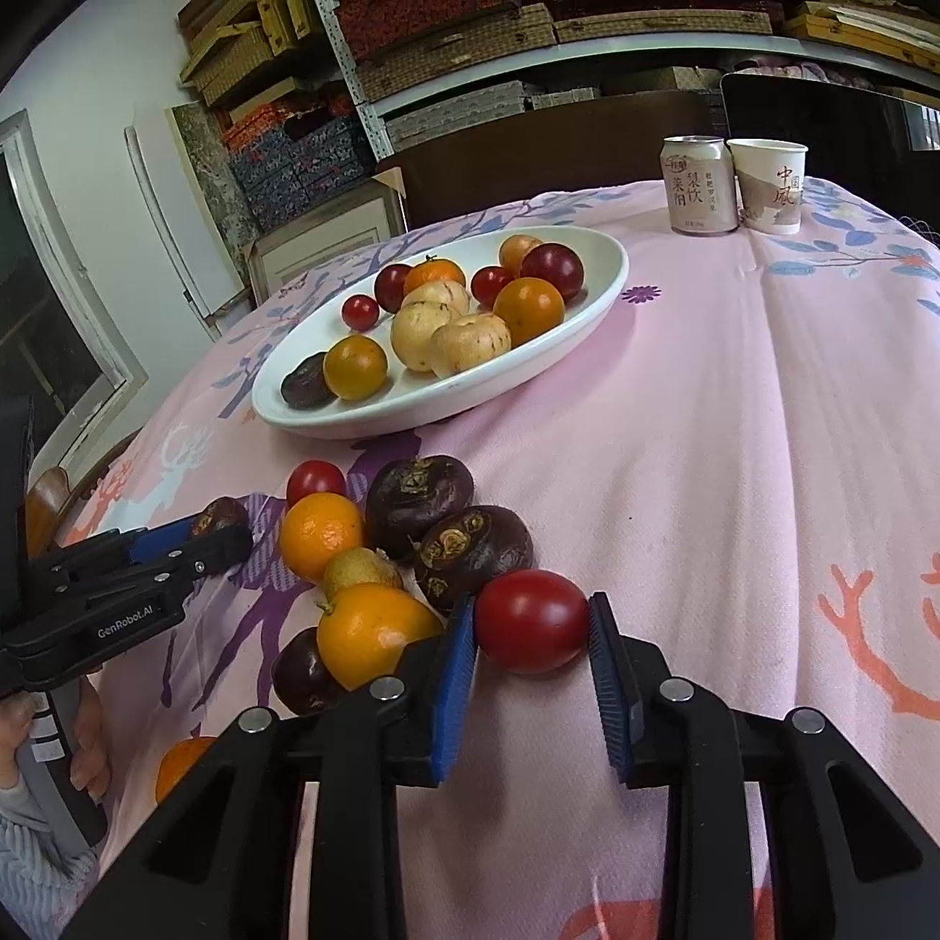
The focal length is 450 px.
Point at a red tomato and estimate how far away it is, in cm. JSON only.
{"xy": [528, 614], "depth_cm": 11.0}
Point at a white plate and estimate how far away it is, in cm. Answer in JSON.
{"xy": [412, 399], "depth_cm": 17.3}
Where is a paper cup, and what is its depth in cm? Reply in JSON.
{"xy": [769, 168], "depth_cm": 25.1}
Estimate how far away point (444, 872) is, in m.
0.089
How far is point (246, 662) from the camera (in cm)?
15.3
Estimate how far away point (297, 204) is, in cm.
112.1
